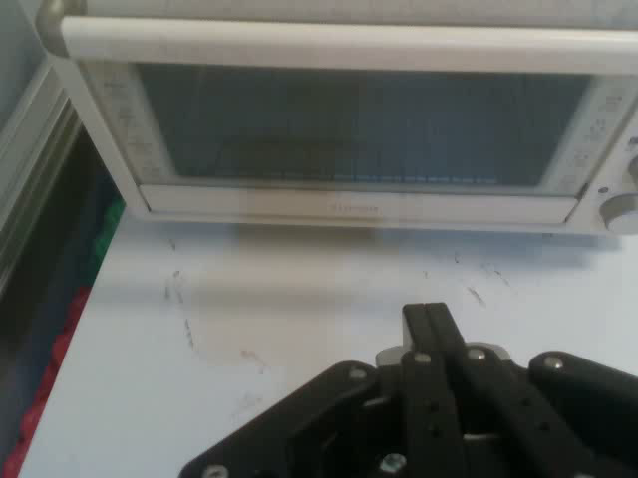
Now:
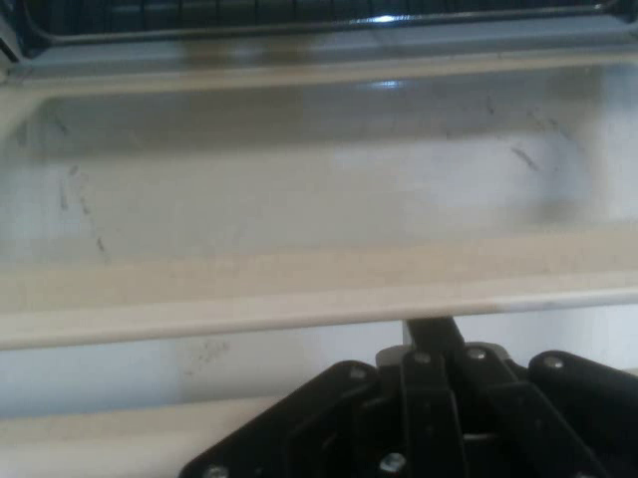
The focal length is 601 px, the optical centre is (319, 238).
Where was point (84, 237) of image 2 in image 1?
[177, 317]
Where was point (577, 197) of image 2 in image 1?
[509, 325]
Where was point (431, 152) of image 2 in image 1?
[412, 284]
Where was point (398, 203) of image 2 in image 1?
[386, 315]
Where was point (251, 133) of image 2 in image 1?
[294, 259]
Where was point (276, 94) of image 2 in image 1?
[313, 235]
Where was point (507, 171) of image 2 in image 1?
[463, 302]
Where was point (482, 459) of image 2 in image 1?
on the gripper
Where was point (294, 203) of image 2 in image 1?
[317, 308]
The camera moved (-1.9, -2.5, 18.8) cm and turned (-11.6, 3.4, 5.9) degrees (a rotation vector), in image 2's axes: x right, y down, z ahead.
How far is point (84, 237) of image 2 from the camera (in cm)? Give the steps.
Match in image 1: (177, 317)
Lens distortion: small
With the camera's turn undone = (177, 317) rotated by (11.6, -3.4, -5.9) degrees = (143, 211)
Parallax in x = 143 - 84 = 59 px
Pixels from centre = 143 - 319 = -176 px
Depth = (focal length * move right - pixels from centre * move ahead) / parallax = (601 * (-1.9) - (-176) * 18.8) / 59 = (-1141.9 - (-3308.8)) / 59 = 2166.9 / 59 = 36.7 cm
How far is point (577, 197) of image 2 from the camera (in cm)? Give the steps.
Match in image 1: (509, 325)
Lens distortion: small
With the camera's turn undone = (509, 325) rotated by (11.6, -3.4, -5.9) degrees = (471, 185)
Parallax in x = 471 - 577 = -106 px
Pixels from centre = 471 - 319 = 152 px
Depth = (focal length * move right - pixels from centre * move ahead) / parallax = (601 * (-1.9) - 152 * 18.8) / (-106) = (-1141.9 - 2857.6) / (-106) = -3999.5 / (-106) = 37.7 cm
